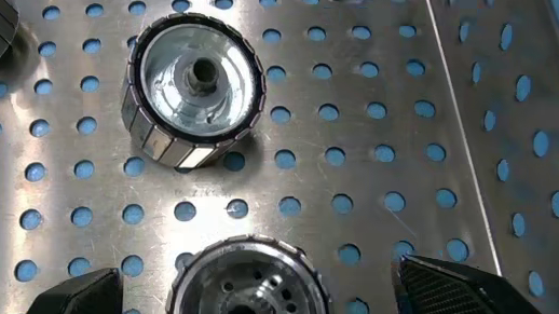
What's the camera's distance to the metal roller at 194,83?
11 centimetres
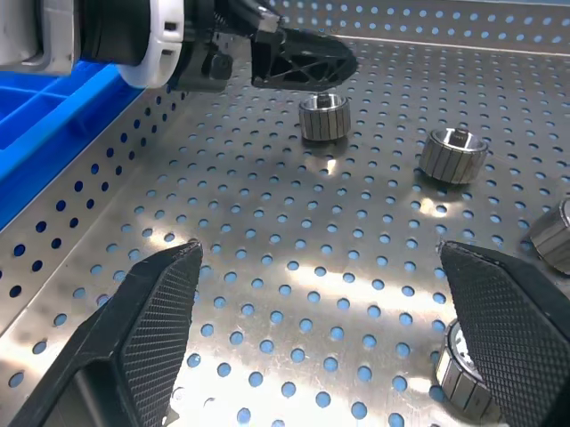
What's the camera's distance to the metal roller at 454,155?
22 centimetres
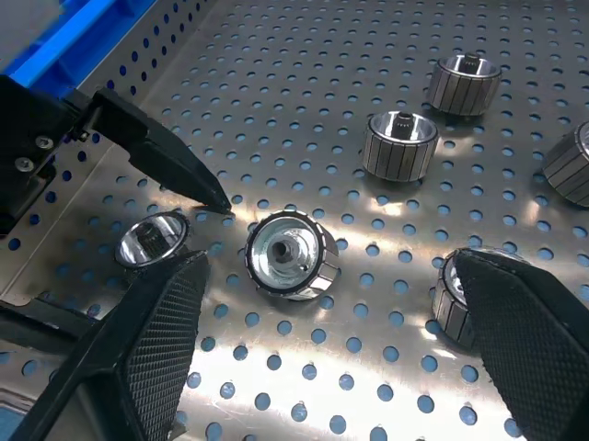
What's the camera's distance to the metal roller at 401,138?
19 centimetres
